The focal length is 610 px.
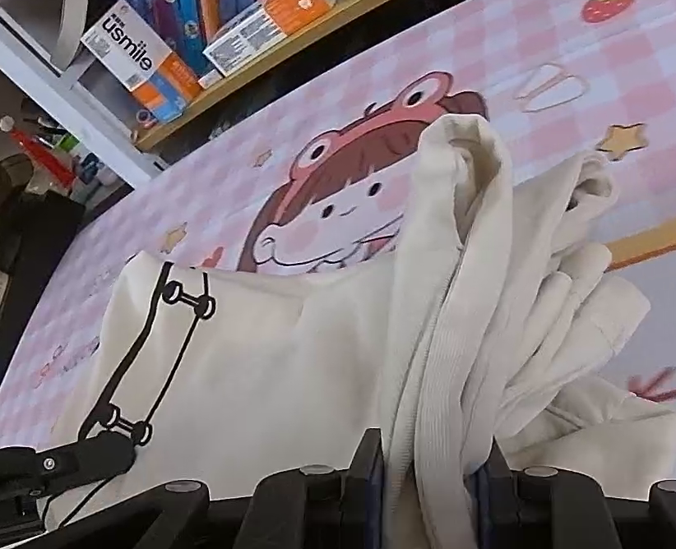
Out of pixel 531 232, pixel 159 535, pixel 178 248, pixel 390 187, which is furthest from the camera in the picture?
pixel 178 248

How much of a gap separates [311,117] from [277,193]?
0.089 metres

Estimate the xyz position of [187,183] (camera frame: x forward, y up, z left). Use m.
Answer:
(0.622, 0.094, 0.157)

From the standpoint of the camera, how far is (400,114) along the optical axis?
0.416m

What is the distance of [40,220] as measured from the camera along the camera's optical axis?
2.702 feet

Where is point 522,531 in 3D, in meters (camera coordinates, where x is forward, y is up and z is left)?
(0.086, -0.040, -0.028)

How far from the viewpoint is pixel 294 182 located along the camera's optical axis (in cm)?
45.7

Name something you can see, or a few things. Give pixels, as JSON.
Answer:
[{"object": "cream sweatshirt", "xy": [280, 343]}]

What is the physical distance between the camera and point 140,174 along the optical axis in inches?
28.86

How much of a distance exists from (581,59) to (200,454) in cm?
29.1

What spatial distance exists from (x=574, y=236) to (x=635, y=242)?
0.331 feet

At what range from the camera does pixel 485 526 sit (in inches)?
3.58

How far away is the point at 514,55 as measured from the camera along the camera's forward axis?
37.3 centimetres

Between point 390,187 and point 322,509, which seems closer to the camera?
point 322,509

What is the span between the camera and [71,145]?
0.801m

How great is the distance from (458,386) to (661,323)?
117mm

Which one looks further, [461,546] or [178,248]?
[178,248]

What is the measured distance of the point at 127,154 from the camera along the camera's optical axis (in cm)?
71.4
